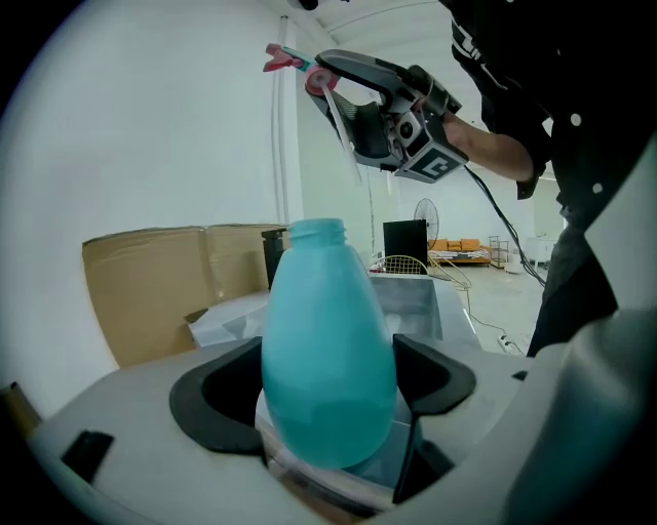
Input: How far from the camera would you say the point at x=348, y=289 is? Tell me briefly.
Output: Estimated at 7.4 centimeters.
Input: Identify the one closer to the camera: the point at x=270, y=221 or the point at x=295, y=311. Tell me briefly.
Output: The point at x=295, y=311 is the nearer one.
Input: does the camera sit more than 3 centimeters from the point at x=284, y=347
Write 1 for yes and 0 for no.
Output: 1
